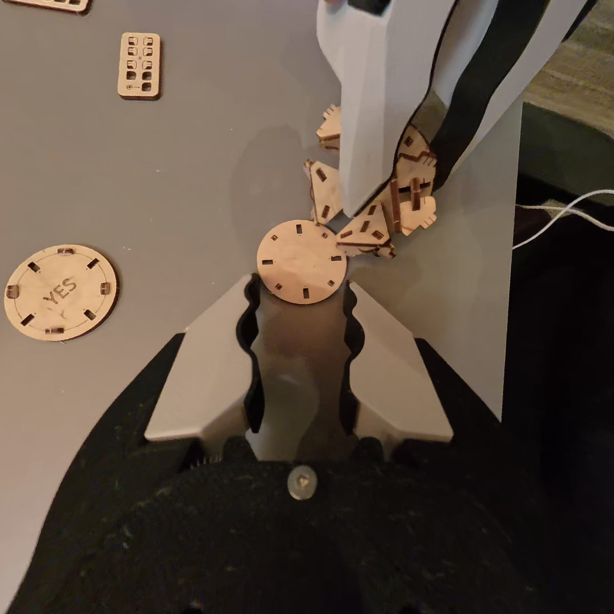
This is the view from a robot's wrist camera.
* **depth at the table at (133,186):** 0.157m
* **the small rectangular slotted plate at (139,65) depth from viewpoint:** 0.173m
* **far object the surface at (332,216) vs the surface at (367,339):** the surface at (332,216)
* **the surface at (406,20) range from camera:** 0.061m
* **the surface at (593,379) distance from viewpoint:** 0.136m
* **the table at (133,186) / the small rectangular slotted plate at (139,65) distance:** 0.090m
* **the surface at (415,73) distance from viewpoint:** 0.071m
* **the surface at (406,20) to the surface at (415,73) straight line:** 0.013m
